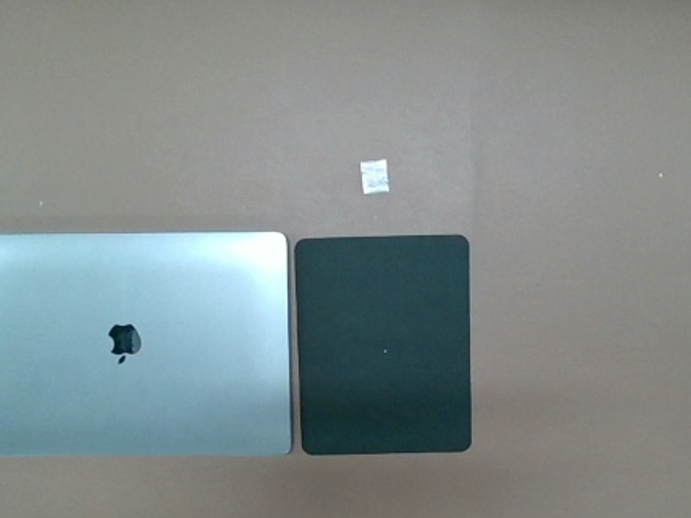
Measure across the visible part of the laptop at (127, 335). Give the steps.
Real size ≈ 20.8 cm
Edges: (127, 233), (128, 452)
Size in pixels = √((128 − 127)² + (452 − 233)²) = 219 px
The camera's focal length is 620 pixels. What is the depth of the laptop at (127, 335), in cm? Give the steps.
Distance = focal length × real size / size in pixels = 620 × 20.8 / 219 = 58.9 cm
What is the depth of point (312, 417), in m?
0.588
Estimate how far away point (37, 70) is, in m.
0.557
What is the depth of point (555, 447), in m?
0.590
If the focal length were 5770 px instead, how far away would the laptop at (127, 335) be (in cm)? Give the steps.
Distance = focal length × real size / size in pixels = 5770 × 20.8 / 219 = 548.0 cm
